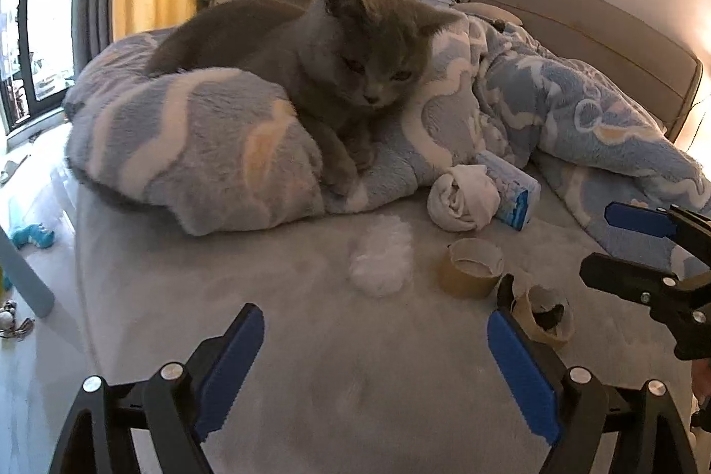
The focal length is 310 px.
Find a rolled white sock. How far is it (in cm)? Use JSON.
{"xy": [463, 198], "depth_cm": 23.7}
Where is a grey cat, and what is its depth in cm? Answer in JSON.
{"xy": [326, 61], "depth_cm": 19.1}
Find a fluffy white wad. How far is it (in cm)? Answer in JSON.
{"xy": [382, 256], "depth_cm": 18.6}
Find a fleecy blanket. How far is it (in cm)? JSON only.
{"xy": [554, 107], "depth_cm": 31.2}
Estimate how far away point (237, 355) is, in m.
0.085
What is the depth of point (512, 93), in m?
0.347
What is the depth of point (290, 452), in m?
0.107
